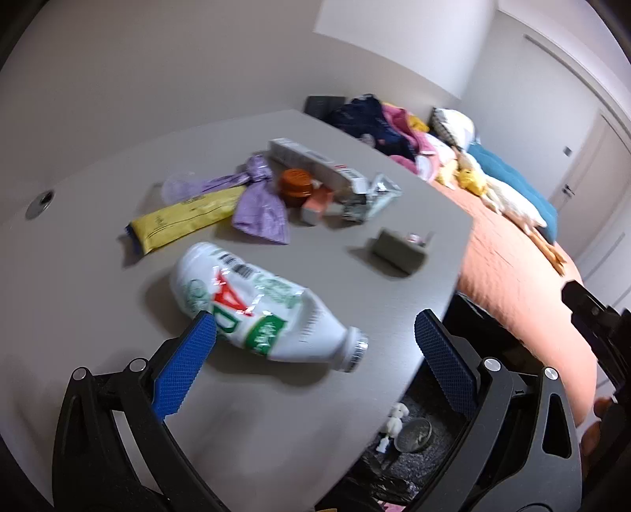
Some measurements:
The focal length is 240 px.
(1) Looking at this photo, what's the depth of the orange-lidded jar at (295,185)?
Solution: The orange-lidded jar at (295,185) sits about 26.1cm away.
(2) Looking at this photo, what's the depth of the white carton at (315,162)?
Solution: The white carton at (315,162) sits about 28.3cm away.
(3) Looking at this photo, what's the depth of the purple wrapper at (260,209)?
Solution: The purple wrapper at (260,209) sits about 24.3cm away.
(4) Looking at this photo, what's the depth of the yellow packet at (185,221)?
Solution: The yellow packet at (185,221) sits about 20.0cm away.
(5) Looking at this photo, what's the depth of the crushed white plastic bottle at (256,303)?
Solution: The crushed white plastic bottle at (256,303) sits about 14.9cm away.
